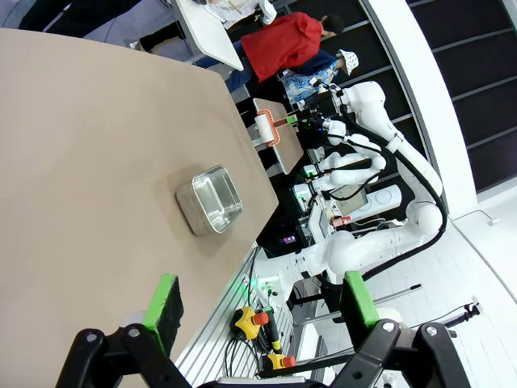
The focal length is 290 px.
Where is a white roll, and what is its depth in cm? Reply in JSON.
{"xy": [261, 120], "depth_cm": 102.8}
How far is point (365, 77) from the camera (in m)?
4.096
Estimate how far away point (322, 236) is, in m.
2.387
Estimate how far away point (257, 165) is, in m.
1.127
